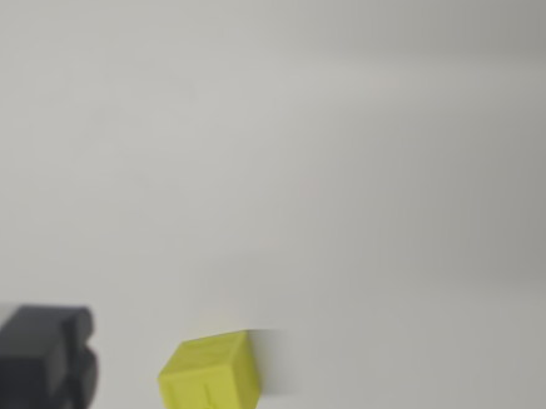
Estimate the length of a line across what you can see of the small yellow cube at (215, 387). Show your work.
True span ≈ 7.6 cm
Opposite edges: (162, 398), (260, 378)
Span in the image = sqrt((260 - 162)^2 + (398 - 378)^2) = 100 px
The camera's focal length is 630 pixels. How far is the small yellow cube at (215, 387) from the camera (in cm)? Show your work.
Depth = focal length * true span / span in the image = 630 * 7.6 / 100 = 47.9 cm
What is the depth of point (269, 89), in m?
0.46
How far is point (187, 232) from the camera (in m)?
0.48
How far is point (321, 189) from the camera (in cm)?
47.3
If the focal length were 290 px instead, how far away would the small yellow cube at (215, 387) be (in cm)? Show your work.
Depth = focal length * true span / span in the image = 290 * 7.6 / 100 = 22.0 cm
